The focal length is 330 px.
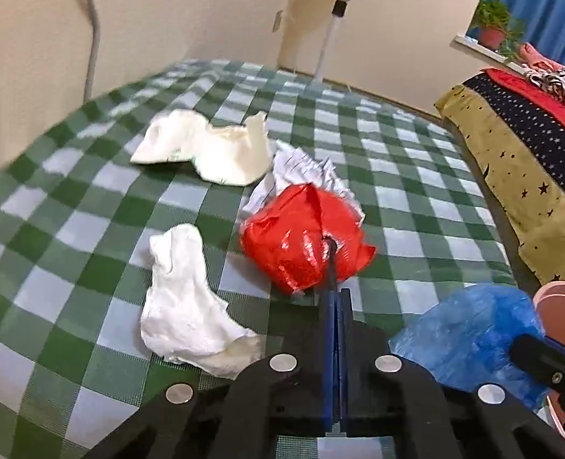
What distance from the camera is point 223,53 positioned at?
70.9 centimetres

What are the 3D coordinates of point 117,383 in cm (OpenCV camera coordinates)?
(-8.6, 7.7, 14.0)

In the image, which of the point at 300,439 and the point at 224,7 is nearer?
the point at 300,439

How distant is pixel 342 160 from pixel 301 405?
299 millimetres

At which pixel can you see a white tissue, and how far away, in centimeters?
(186,310), 16.0 centimeters

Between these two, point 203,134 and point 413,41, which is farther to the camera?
point 413,41

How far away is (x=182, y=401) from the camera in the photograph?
0.223ft

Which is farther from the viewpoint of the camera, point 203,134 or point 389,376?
point 203,134

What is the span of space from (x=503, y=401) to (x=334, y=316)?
0.06 metres

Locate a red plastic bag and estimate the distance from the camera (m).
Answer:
(298, 234), 0.200 m

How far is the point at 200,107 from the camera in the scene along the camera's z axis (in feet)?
1.21

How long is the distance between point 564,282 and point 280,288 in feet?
1.04

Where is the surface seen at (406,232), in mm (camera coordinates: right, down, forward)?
(106, 3, 271)

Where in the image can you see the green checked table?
[40, 240]

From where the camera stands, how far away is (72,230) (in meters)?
0.20

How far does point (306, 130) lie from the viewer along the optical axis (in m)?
0.39

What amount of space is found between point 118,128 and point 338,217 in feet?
0.75

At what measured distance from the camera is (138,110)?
32.3 centimetres

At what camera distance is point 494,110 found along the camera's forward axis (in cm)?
72.2

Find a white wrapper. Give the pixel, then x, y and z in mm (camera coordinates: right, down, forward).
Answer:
(207, 144), at (-72, -78, 300)

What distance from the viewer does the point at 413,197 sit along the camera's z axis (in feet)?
1.02
